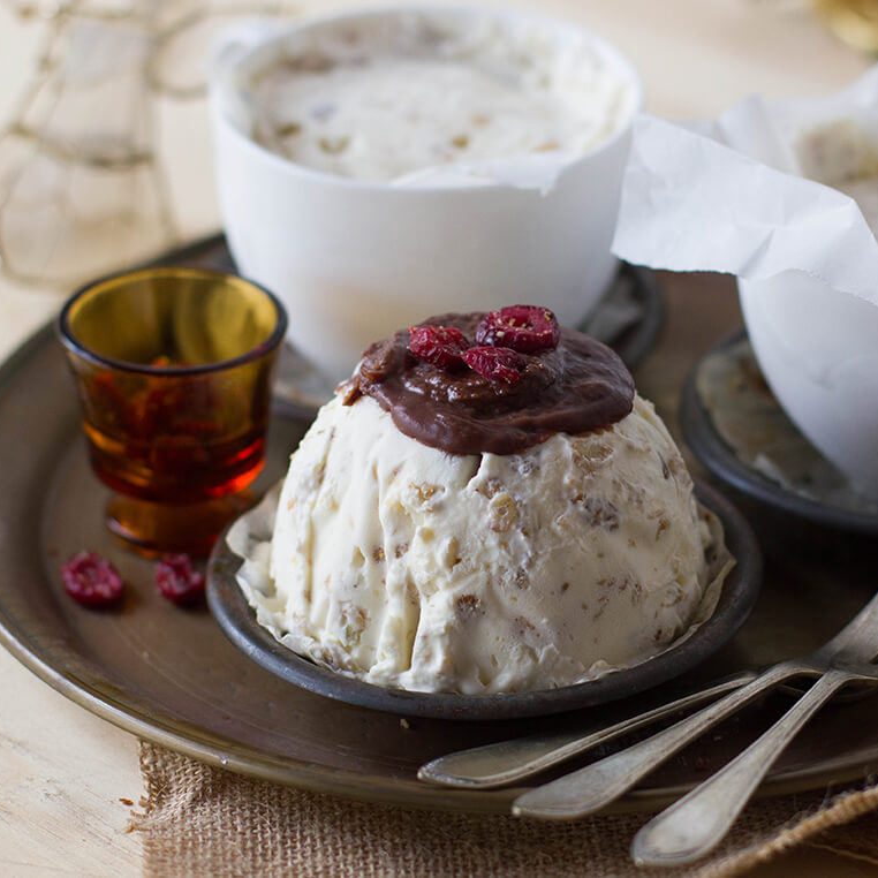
How wide does the hand have to open to take the frozen dessert in bowl at (485, 515)? Tell me briefly.
Around 9.2 cm, I'd say.
Report the longest visible dimension of the amber glass tumbler at (173, 398). Tell me briefly.
6.7 cm end to end.
Looking at the picture, what's the actual width of the dried cranberry at (520, 328)? Tell me briefly.
1.0 cm
The amber glass tumbler at (173, 398) less wide than 6.1 cm?
Yes.
How long does the dried cranberry at (520, 328) measure from end to end? Tell me briefly.
Around 1.7 cm, longest side.
Looking at this picture, how long is the pewter plate at (498, 704)? Tell me briefly.
About 10.0 cm, I think.
